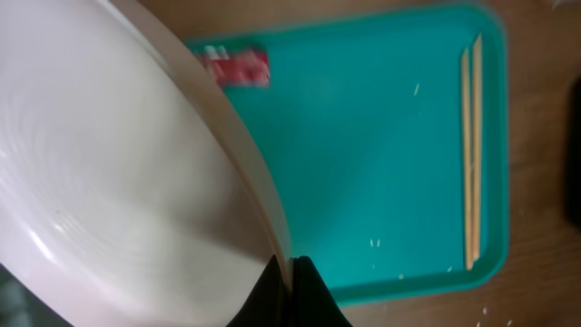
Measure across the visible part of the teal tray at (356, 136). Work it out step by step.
Actual span ≈ 30.5 cm
Edge pixels: (342, 21), (382, 299)
Apparent span = sqrt((382 - 342)^2 + (299 - 21)^2) = 281 px
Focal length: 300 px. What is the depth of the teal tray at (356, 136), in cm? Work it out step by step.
Distance from the camera = focal length * actual span / apparent span = 300 * 30.5 / 281 = 32.6 cm
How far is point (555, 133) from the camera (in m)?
0.312
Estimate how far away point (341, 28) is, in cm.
28.8
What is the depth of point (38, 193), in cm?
16.7
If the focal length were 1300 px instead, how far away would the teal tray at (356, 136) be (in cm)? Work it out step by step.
Distance from the camera = focal length * actual span / apparent span = 1300 * 30.5 / 281 = 141.1 cm
